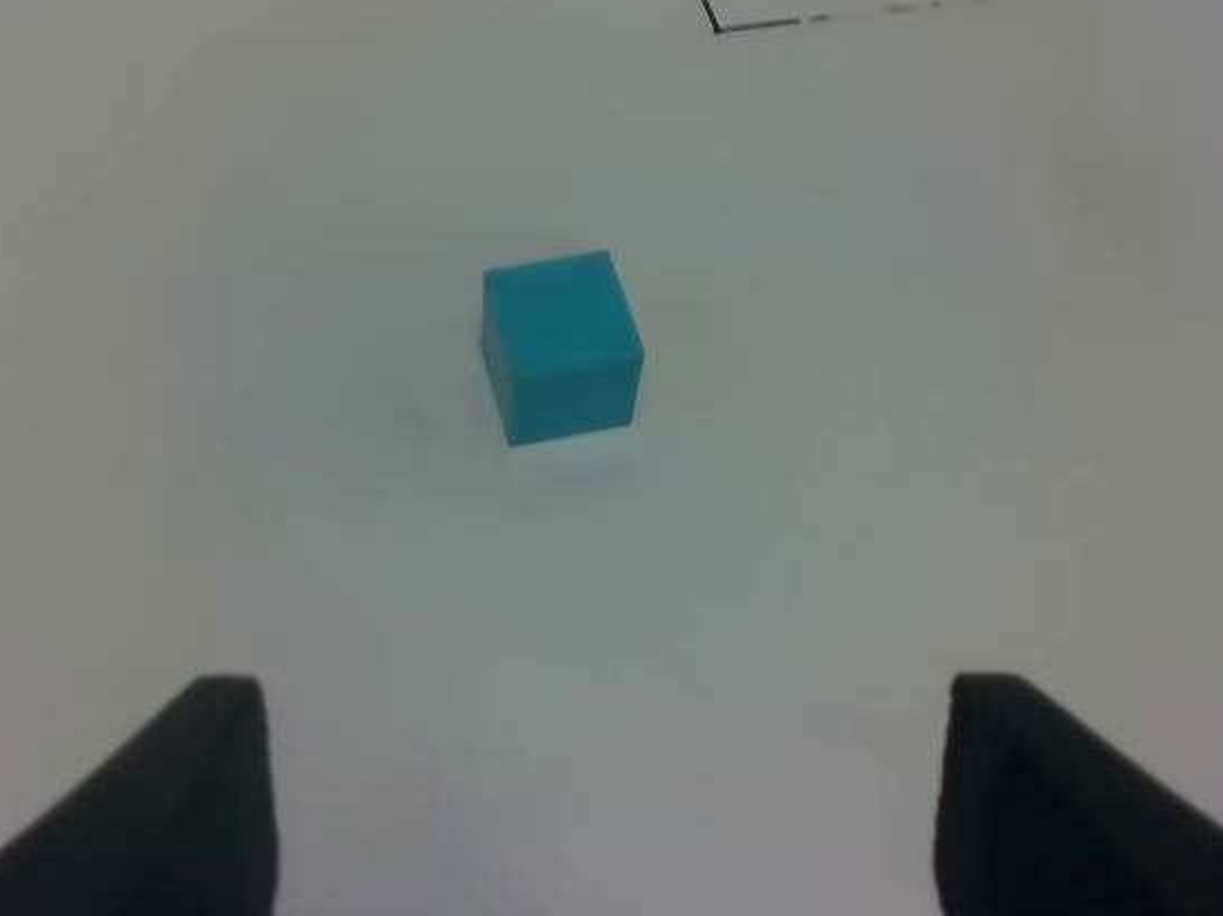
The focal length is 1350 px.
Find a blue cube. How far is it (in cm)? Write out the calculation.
Position in the image: (559, 345)
Endpoints: (546, 261), (578, 434)
Apparent size = √((578 − 546)² + (434 − 261)²) = 176 px
Physical size ≈ 5.5 cm
Distance from the camera = focal length × physical size ÷ apparent size = 1350 × 5.5 ÷ 176 = 42.2 cm
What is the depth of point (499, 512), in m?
0.413
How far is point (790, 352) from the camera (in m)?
0.458
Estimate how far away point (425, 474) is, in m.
0.419
